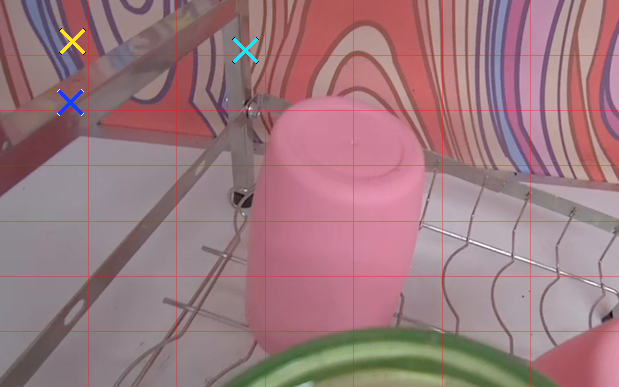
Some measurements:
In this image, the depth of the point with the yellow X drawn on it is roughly 15.7 in.
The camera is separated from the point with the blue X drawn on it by 7.0 in.
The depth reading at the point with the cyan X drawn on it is 11.3 in.
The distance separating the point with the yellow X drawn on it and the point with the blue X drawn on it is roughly 9.9 in.
